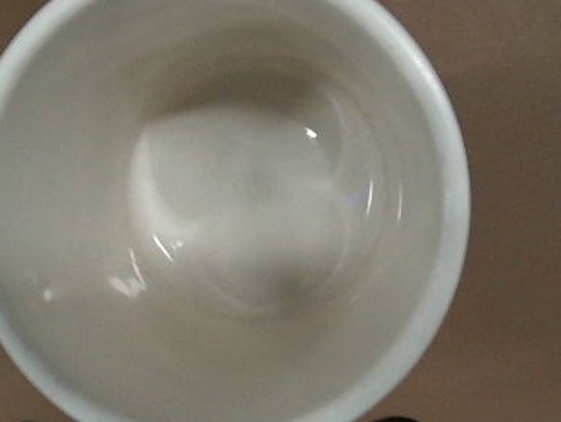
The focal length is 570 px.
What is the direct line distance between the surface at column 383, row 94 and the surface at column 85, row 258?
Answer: 9.1 centimeters
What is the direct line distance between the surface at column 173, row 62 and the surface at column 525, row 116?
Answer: 16.9 centimeters
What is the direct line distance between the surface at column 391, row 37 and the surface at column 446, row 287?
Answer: 4.9 centimeters
